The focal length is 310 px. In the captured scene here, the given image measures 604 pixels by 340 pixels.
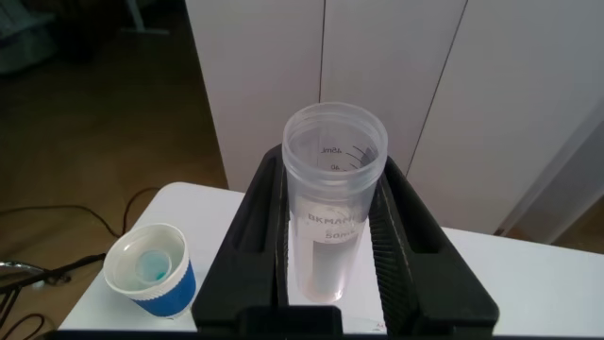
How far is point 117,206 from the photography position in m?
1.418

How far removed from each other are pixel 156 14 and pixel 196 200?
3413mm

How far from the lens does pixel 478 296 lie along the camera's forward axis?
0.066 metres

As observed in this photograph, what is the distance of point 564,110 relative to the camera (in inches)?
29.87

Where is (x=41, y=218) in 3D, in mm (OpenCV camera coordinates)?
(-1165, 226, 1378)

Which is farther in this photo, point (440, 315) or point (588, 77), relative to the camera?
point (588, 77)

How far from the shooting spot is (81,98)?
2.118 m

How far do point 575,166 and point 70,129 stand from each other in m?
2.474

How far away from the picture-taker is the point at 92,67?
2.453 metres

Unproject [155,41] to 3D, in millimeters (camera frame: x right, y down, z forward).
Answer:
(-1297, -1174, 2784)

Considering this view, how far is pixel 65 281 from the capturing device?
112.4 centimetres

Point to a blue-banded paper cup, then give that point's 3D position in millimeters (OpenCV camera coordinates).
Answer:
[151,269], at (-138, 96, 290)

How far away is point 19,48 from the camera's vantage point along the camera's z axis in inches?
96.11

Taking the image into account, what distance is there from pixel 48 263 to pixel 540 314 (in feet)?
5.096

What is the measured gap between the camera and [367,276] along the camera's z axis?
14.66 inches

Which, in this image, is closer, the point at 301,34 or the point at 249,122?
the point at 301,34

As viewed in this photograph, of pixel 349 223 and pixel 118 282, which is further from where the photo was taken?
pixel 118 282

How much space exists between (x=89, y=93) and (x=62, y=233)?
1.291 meters
